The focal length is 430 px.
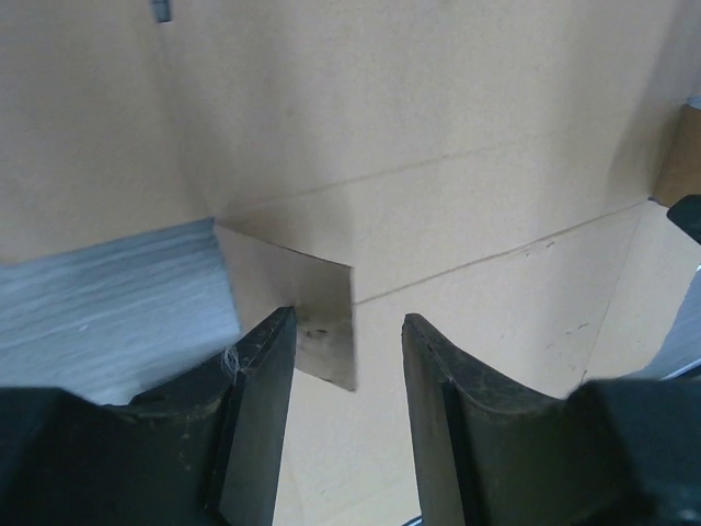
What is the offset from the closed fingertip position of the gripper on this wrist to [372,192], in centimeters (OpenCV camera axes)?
(1.1, -4.6, 2.3)

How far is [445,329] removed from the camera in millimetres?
241

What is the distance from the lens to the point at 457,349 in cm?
10.6

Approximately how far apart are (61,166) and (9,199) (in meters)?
0.02

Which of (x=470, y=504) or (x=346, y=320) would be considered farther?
(x=346, y=320)

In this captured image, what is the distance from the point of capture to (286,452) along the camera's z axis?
23.6cm

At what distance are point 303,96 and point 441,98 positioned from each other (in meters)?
0.06

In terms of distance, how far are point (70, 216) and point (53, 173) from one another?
14 millimetres

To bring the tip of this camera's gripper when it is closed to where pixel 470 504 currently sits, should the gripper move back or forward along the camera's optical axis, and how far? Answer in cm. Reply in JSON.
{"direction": "back", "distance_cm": 7.9}

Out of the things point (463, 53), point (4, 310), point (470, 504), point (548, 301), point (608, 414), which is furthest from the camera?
point (548, 301)

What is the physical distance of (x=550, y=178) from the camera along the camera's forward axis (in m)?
0.21

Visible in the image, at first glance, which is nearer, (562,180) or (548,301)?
(562,180)

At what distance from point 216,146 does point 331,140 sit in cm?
4.0

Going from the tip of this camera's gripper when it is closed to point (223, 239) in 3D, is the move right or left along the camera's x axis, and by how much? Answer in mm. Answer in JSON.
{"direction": "left", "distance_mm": 43}

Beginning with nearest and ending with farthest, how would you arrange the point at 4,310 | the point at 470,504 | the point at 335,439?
the point at 470,504
the point at 4,310
the point at 335,439

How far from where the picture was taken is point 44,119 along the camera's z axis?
0.12m

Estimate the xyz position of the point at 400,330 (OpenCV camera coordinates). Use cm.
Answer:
(2.6, 3.4, 22.4)

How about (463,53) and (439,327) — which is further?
(439,327)

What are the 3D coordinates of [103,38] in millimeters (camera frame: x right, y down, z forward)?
(-65, -60, 112)

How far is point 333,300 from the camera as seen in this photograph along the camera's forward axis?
136 millimetres

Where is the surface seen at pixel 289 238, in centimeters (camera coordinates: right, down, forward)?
(-2.4, -1.0, 16.7)

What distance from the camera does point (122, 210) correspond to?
136 mm

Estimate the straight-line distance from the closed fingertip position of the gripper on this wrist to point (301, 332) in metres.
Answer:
0.02

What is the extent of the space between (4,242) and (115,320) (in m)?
0.04

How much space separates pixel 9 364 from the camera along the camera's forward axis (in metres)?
0.14

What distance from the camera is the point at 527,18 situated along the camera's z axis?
0.533 ft

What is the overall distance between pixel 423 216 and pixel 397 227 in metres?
0.01
